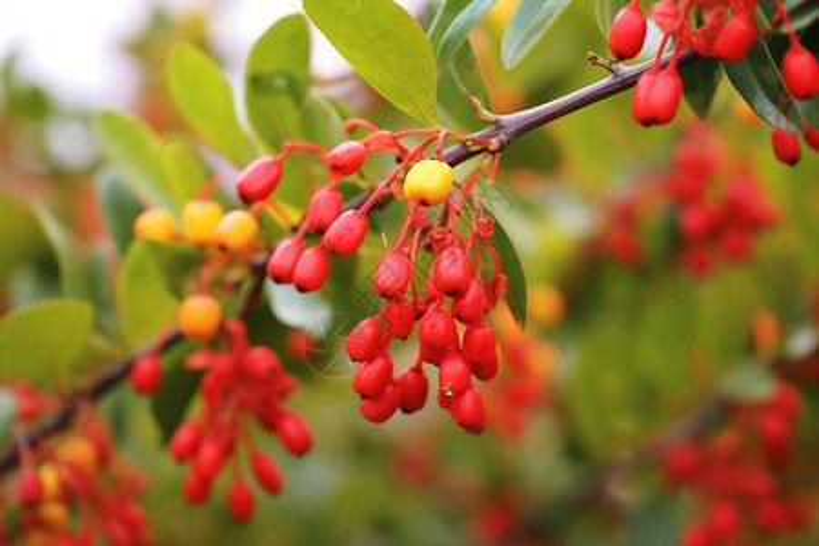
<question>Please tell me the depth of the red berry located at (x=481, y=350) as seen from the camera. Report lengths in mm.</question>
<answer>218 mm</answer>
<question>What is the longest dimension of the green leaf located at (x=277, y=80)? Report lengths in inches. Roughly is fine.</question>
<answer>1 in</answer>
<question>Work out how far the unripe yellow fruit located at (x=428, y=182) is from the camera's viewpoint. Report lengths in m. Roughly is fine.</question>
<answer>0.21 m</answer>
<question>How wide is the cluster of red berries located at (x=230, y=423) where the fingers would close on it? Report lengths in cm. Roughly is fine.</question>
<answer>3 cm</answer>
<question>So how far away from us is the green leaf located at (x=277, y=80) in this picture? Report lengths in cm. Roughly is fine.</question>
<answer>27 cm</answer>
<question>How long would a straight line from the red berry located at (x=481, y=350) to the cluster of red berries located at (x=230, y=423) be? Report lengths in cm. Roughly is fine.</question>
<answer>8 cm</answer>
